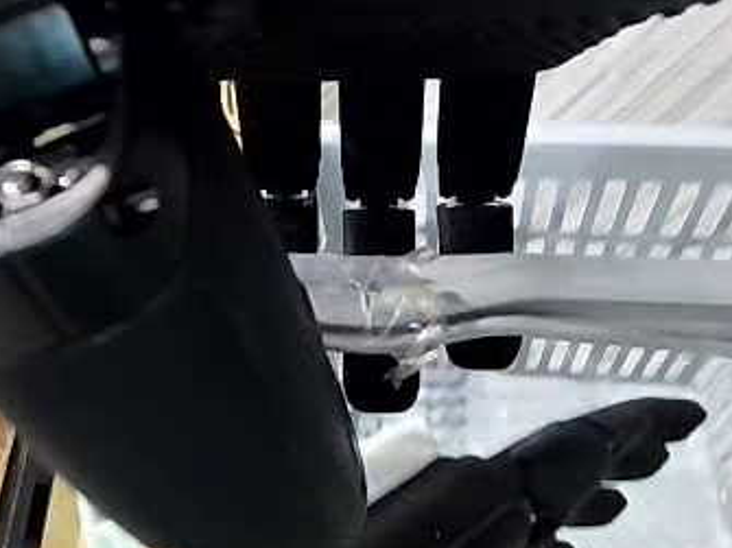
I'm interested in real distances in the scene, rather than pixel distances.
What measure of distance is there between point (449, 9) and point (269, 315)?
0.110 ft

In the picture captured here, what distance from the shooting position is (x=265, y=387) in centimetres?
7.0

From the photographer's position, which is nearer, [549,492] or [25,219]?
[25,219]

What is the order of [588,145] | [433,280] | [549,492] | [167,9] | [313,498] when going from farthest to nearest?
[588,145], [549,492], [433,280], [313,498], [167,9]

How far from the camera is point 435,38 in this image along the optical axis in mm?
61

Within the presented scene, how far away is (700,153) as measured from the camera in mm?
301

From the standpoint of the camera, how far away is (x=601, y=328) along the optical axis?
12.6cm

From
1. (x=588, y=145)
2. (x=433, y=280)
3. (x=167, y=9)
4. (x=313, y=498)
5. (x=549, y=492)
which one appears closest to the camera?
(x=167, y=9)

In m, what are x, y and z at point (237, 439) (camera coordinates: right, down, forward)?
(-0.014, 0.018, 0.072)

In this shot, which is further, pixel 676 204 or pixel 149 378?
pixel 676 204

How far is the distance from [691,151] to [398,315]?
0.24 m

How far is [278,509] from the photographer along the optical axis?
0.258 feet

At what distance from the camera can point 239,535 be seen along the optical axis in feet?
0.26

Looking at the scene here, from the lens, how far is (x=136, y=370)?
63mm

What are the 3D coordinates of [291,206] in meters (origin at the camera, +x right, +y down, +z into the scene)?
(-0.013, -0.012, 0.114)

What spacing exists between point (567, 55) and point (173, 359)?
52mm

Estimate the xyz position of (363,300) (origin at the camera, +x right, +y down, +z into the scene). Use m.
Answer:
(-0.001, 0.004, 0.110)

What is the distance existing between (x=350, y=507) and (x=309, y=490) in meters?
0.01

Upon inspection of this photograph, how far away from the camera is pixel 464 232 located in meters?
0.13

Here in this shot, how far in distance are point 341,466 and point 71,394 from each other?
0.04 metres

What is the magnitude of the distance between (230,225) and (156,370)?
0.02m

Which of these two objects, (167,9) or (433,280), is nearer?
(167,9)

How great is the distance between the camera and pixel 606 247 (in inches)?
13.49
